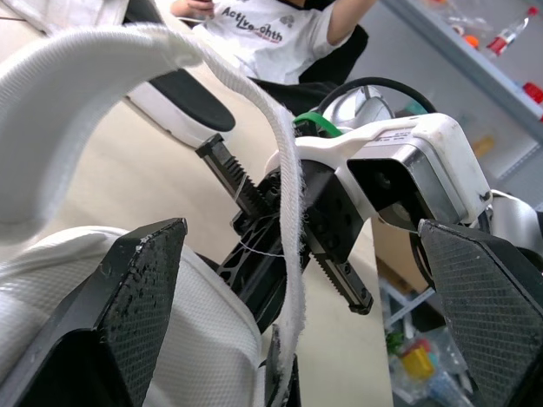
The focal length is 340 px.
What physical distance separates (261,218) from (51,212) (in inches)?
3.49

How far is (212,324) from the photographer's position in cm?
11.5

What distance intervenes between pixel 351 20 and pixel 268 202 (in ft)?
3.22

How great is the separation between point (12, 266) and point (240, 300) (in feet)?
0.23

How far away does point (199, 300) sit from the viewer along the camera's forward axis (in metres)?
0.12

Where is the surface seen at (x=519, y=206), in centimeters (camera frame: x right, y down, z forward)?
(20.9, 0.3, 28.4)

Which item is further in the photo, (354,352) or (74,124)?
(354,352)

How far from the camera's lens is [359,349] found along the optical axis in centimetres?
25.0

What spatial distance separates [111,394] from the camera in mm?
61

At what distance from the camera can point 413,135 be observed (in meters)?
0.14

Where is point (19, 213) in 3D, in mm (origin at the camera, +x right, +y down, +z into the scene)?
(-71, 3, 96)

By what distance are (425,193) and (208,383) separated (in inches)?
4.02

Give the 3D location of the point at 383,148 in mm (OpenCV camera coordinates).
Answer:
(46, -22, 140)

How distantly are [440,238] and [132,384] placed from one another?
80 mm

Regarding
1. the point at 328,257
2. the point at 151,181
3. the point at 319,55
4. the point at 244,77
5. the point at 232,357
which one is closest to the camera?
the point at 244,77

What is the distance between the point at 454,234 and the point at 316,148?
0.10m

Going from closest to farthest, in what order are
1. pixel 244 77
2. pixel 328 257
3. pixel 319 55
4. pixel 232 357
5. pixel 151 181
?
pixel 244 77
pixel 232 357
pixel 328 257
pixel 151 181
pixel 319 55

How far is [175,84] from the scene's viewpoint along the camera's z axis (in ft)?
1.00

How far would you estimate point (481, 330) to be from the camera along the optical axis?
0.07m

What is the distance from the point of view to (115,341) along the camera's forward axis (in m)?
0.06

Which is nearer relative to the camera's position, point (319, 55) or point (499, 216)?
point (499, 216)

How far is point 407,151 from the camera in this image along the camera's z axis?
0.13m

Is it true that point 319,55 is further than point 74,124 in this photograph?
Yes
